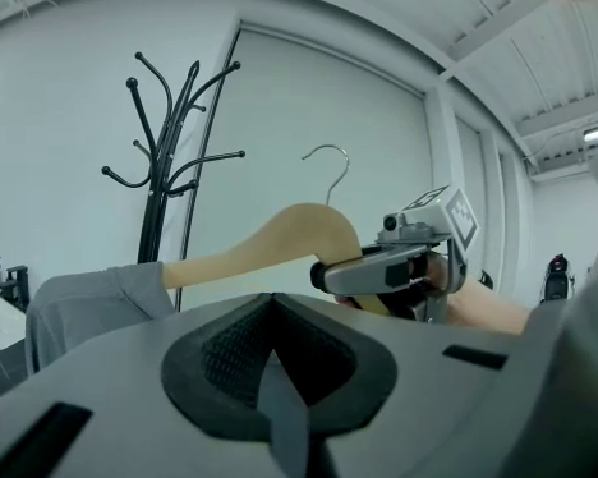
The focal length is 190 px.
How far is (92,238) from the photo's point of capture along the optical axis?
49.6 cm

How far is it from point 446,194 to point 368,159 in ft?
3.302

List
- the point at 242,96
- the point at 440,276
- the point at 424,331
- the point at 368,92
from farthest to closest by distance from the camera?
1. the point at 368,92
2. the point at 242,96
3. the point at 440,276
4. the point at 424,331

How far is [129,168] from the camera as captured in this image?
52.6 centimetres

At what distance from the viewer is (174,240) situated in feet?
2.126

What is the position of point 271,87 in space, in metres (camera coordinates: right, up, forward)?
(-0.129, 0.819, 0.842)

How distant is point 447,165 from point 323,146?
3.182 feet

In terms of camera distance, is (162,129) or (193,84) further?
(193,84)

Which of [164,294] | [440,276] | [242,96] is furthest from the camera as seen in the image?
[242,96]

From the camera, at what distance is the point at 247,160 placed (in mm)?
835

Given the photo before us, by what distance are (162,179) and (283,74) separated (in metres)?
0.975

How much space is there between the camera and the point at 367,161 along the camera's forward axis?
1.057 m

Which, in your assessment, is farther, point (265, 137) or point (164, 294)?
point (265, 137)

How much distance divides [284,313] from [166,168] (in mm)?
442

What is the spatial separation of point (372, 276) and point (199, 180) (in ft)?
2.775

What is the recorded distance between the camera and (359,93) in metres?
1.026

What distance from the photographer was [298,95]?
893mm

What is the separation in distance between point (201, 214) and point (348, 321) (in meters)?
0.853

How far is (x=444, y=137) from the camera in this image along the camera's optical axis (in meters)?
1.156

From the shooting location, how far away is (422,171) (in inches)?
48.20

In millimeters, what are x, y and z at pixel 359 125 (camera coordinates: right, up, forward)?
(387, 667, 1031)

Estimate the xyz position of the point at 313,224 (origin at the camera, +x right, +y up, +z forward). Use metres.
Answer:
(0.013, 0.012, 0.166)
